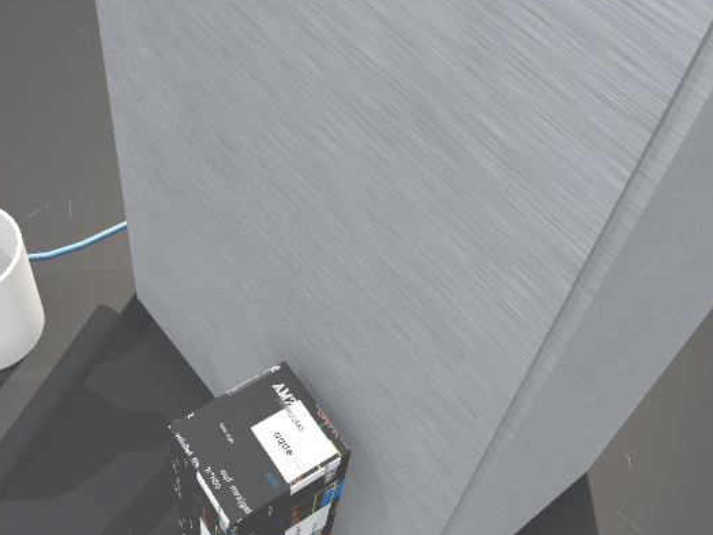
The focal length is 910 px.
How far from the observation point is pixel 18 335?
699mm

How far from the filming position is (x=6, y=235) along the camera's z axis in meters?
0.699

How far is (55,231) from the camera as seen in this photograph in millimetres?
799

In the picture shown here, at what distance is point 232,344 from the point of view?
0.623 m

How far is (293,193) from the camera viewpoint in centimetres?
43.6

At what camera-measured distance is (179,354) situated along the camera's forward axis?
2.432 ft

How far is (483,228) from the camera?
0.328 m

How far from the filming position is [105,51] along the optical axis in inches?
21.48

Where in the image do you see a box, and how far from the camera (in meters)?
(256, 487), 0.487 meters

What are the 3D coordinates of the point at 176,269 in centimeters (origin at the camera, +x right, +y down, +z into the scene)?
(-12.8, 0.1, 64.3)

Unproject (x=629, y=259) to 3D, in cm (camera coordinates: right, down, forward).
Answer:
(9.0, -0.3, 30.1)
